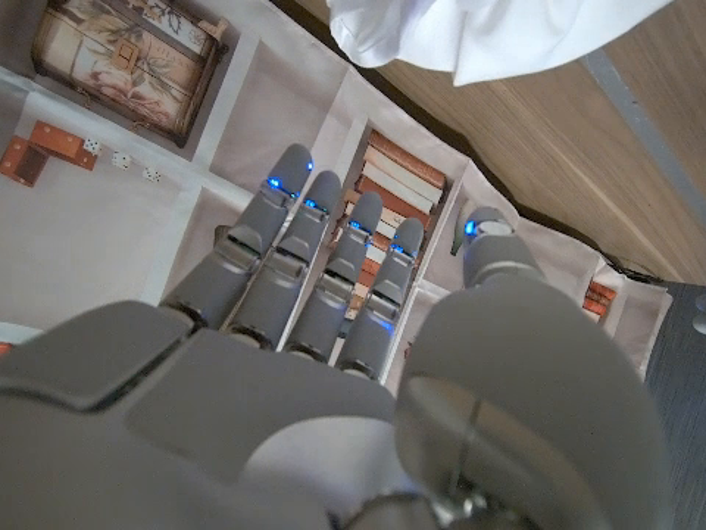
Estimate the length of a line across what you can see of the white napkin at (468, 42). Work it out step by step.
Physical size: about 15.6 cm
Edge pixels: (337, 42), (608, 42)
Size in the image = 608 - 337 = 271 px
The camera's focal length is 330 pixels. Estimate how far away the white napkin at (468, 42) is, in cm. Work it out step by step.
Distance from the camera = focal length * physical size / size in the image = 330 * 15.6 / 271 = 19.0 cm
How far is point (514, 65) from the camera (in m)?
0.187
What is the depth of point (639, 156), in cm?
38.2
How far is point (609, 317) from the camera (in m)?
0.763
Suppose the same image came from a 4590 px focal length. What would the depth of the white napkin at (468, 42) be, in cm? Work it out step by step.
Distance from the camera = focal length * physical size / size in the image = 4590 * 15.6 / 271 = 264.2 cm
